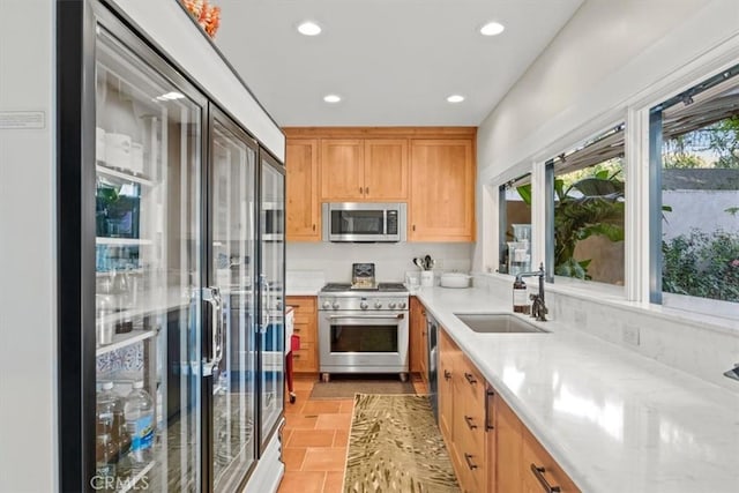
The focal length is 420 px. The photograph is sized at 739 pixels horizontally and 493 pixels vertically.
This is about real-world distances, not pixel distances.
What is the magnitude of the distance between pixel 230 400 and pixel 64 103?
1.44 m

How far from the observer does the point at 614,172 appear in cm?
215

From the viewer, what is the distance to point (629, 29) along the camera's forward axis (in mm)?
1761

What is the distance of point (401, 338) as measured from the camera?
4047 mm

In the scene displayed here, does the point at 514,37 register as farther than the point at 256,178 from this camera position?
Yes

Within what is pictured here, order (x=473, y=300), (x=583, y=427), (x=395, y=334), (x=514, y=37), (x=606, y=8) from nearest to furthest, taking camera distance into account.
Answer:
(x=583, y=427) < (x=606, y=8) < (x=514, y=37) < (x=473, y=300) < (x=395, y=334)

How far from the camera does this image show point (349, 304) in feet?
13.3

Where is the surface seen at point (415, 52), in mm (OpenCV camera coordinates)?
(296, -1257, 2723)

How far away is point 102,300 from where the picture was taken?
1.19m

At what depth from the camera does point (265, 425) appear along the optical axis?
2219mm

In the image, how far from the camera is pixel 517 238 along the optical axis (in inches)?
141

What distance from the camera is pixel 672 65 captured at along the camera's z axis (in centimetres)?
150

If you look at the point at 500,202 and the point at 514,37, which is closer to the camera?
the point at 514,37

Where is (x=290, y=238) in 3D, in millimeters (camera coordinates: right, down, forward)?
(-846, -86, 4492)

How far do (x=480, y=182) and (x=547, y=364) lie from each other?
117 inches

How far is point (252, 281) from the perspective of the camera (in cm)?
205

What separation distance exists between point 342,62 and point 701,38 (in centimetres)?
208

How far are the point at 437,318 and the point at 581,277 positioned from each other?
89 centimetres

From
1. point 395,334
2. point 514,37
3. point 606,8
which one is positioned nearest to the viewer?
point 606,8

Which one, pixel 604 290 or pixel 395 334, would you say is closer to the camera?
pixel 604 290

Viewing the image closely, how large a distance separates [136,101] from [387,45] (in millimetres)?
1777

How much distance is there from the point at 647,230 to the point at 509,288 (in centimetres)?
161

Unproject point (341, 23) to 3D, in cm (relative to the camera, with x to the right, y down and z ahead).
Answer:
(-16, -126, 238)
